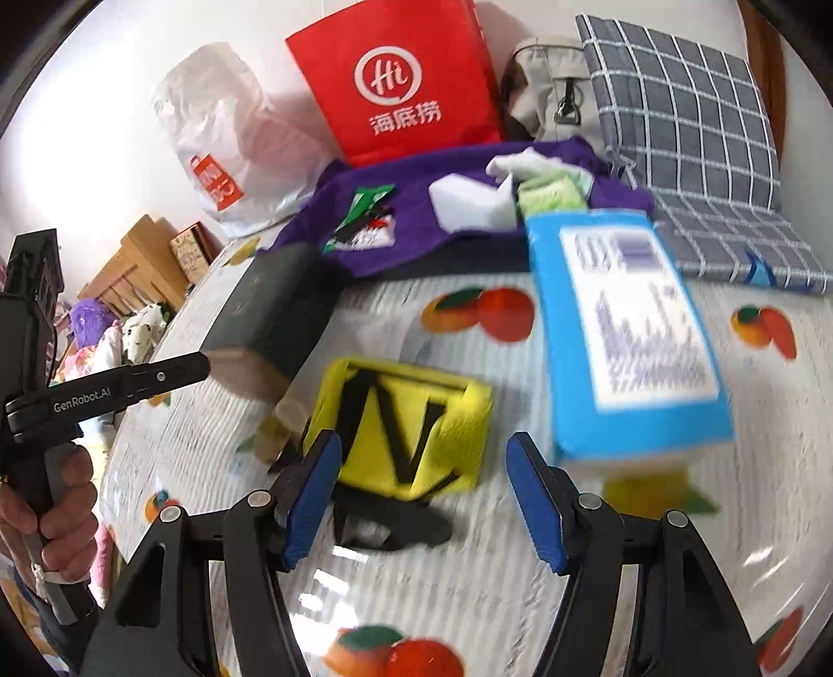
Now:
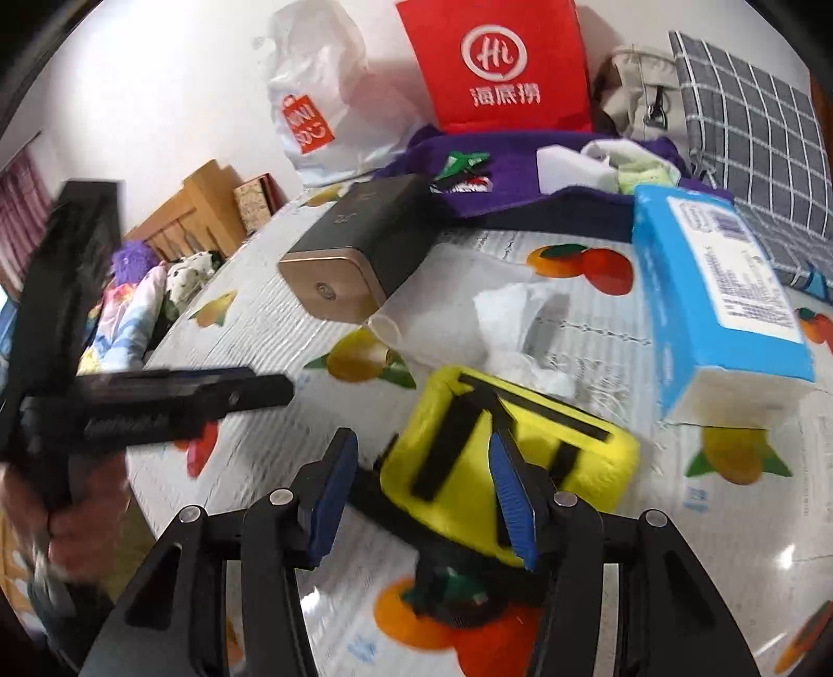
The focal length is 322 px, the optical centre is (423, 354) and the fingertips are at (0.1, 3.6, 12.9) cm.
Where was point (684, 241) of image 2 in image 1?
[571, 293]
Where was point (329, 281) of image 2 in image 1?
[237, 375]
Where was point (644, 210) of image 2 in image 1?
[533, 251]
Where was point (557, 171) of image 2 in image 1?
[450, 209]
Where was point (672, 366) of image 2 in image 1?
[553, 438]
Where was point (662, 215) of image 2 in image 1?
[550, 259]
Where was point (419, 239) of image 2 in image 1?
[320, 306]
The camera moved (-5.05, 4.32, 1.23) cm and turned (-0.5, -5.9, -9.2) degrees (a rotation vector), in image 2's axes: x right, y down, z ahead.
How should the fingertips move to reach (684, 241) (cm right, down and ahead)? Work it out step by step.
Match in image 1: (571, 293)
Lens distortion: too large to triangulate
Depth by eye ≈ 12.4 cm
Right of the camera ≈ 14.3 cm
Down from the camera ≈ -6.2 cm
From the fingertips = (right, down, depth) − fingertips = (14.3, -6.2, 12.4) − (0.1, 3.6, 12.9) = (14.2, -9.8, -0.5) cm
Would the fingertips close on that exact spot? no
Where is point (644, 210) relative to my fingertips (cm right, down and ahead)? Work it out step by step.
Match in image 1: (533, 251)
Lens distortion: too large to triangulate
Depth by eye ≈ 15.5 cm
Right of the camera ≈ 14.3 cm
Down from the camera ≈ -9.3 cm
From the fingertips = (right, down, depth) − fingertips = (14.3, -9.3, 15.5) − (0.1, 3.6, 12.9) = (14.2, -12.9, 2.6) cm
Would the fingertips close on that exact spot? no
